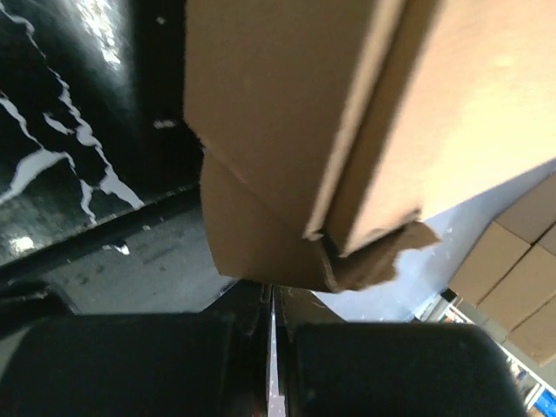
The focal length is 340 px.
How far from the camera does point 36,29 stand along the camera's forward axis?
7.1 cm

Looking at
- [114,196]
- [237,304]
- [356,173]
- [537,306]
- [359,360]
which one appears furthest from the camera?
[537,306]

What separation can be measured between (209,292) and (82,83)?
11.3 cm

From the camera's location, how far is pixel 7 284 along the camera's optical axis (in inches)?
3.97

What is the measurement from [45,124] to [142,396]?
7.8 centimetres

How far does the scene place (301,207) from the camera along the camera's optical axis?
0.226ft

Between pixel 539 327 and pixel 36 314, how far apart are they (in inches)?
27.47

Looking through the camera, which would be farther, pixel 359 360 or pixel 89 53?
pixel 89 53

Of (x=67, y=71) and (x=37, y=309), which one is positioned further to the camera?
(x=37, y=309)

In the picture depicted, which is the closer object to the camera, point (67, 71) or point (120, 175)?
point (67, 71)

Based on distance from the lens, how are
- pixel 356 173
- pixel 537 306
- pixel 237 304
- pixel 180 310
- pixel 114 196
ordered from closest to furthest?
pixel 356 173 < pixel 237 304 < pixel 114 196 < pixel 180 310 < pixel 537 306

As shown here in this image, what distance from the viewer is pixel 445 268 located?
543mm

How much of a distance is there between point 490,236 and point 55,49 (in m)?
0.63

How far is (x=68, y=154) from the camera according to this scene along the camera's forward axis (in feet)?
0.30

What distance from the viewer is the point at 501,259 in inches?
21.99

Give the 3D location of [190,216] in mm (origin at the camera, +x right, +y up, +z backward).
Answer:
(-34, -2, -131)

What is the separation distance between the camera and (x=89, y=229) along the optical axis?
0.11 m

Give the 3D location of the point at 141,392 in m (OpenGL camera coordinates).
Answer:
(-0.014, -0.018, -0.033)

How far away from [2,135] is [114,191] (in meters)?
0.03

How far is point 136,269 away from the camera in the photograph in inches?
5.07

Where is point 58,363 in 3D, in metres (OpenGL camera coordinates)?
(-0.023, -0.016, -0.035)

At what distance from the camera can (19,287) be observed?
10.3cm
